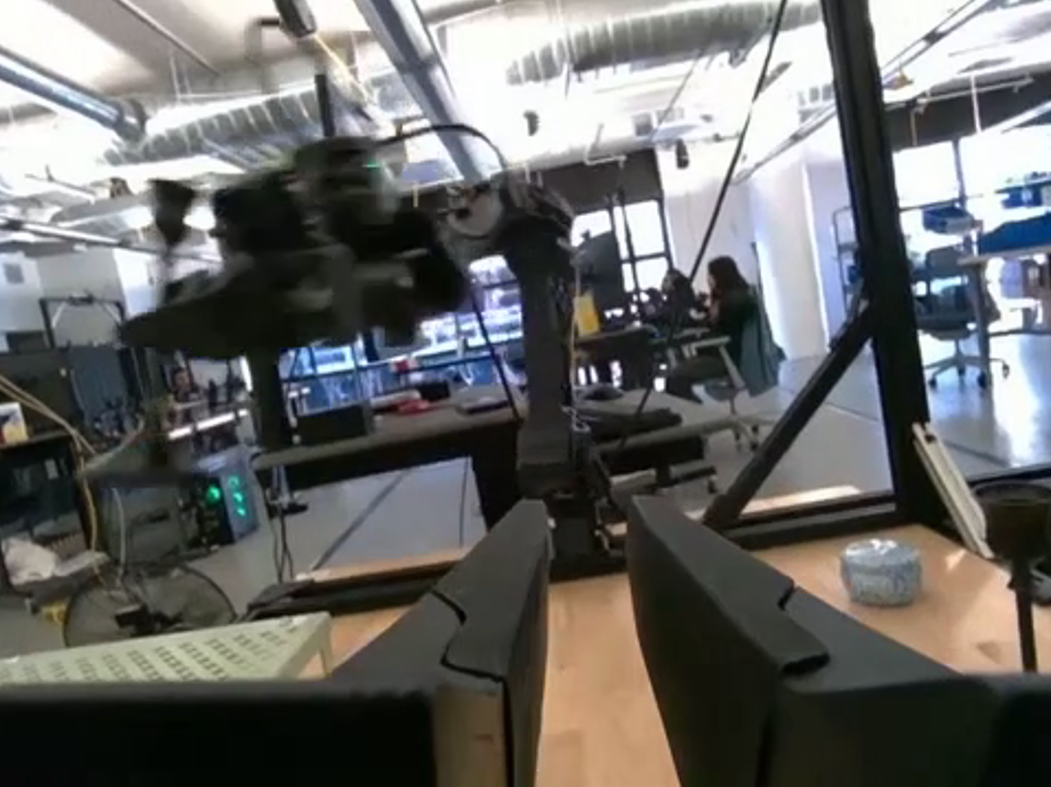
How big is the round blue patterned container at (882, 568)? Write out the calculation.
True size: about 5.4 cm
Edge pixels: (880, 539), (880, 605)
Size in the image = 605 - 539 = 66 px
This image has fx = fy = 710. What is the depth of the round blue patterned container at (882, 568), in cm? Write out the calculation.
Depth = focal length * true size / size in the image = 710 * 5.4 / 66 = 58.1 cm
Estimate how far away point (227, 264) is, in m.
0.421
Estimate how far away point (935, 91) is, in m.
4.455
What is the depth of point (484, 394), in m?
1.384
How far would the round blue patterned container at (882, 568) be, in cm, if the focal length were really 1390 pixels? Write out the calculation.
Depth = focal length * true size / size in the image = 1390 * 5.4 / 66 = 113.7 cm
